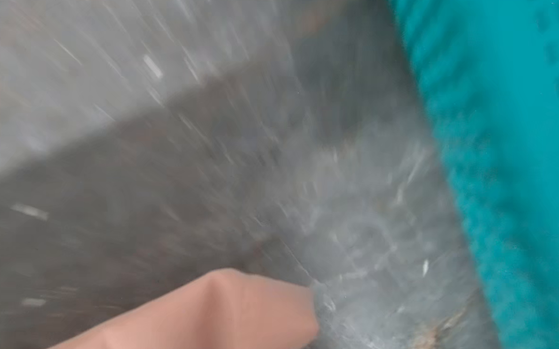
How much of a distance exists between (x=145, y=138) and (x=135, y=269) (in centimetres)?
7.1

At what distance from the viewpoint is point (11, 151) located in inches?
6.83

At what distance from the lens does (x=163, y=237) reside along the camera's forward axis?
0.174 meters

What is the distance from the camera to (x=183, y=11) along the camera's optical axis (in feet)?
0.572

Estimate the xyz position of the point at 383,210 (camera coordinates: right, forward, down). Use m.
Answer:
(0.053, 0.174, 0.019)

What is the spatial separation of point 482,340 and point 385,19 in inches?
6.43

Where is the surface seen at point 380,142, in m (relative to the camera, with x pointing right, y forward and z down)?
(0.051, 0.175, -0.014)

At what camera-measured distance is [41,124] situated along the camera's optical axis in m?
0.174

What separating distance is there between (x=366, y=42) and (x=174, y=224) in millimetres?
136

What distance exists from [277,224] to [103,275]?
0.108 m

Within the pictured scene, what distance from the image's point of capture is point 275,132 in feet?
0.572

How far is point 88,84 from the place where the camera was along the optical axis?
0.174m

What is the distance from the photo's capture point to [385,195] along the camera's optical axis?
17.4 cm

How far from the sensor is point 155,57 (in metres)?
0.174

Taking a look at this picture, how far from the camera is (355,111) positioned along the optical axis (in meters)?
0.175

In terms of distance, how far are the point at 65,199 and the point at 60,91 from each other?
2.30 inches

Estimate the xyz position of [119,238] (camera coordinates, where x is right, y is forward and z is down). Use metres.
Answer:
(-0.095, 0.174, 0.035)

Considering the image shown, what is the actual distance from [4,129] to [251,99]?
14.8cm
